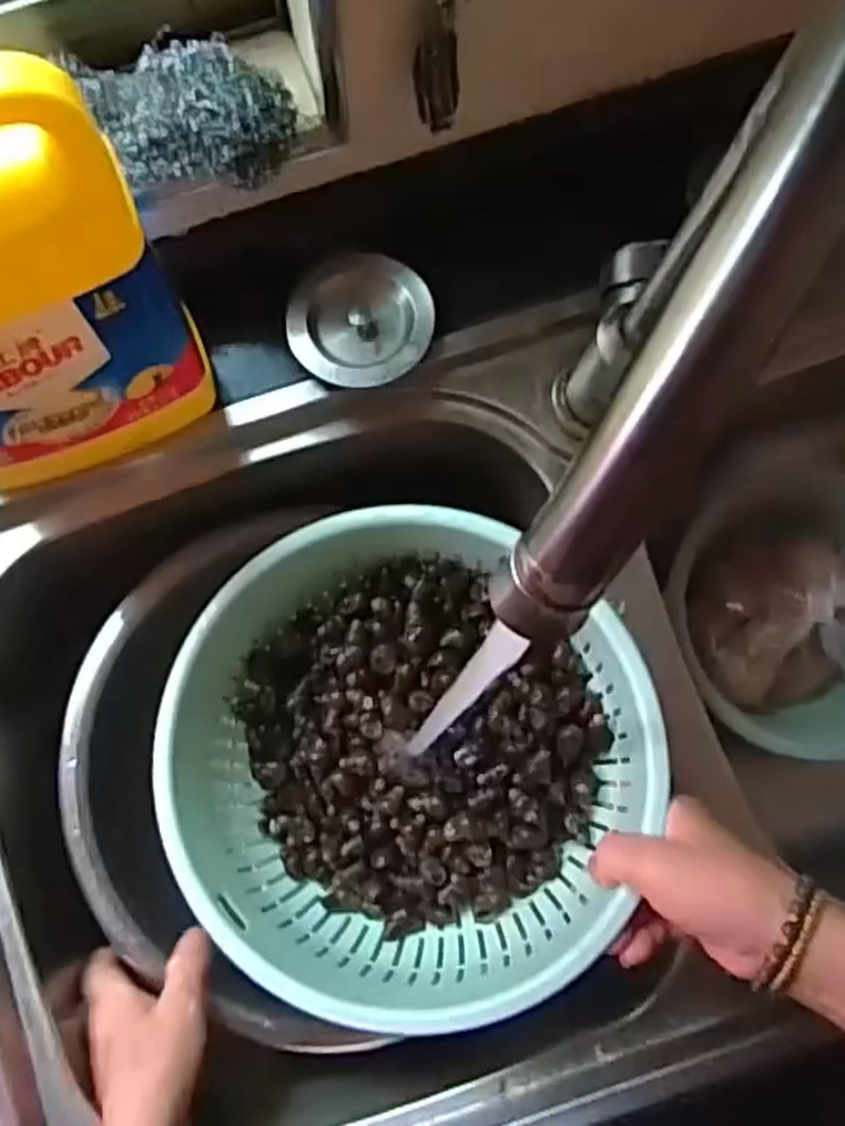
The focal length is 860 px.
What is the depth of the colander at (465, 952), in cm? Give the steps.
Opposite edges: (409, 505), (409, 1036)
Physical size: about 29.7 cm
Size in pixels = 1036 - 505 = 531 px
Distance = focal length * physical size / size in pixels = 860 * 29.7 / 531 = 48.1 cm
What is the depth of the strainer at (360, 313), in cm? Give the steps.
Opposite edges: (285, 321), (435, 321)
Physical size: about 8.8 cm
Size in pixels = 435 - 285 = 150 px
Distance = focal length * physical size / size in pixels = 860 * 8.8 / 150 = 50.5 cm
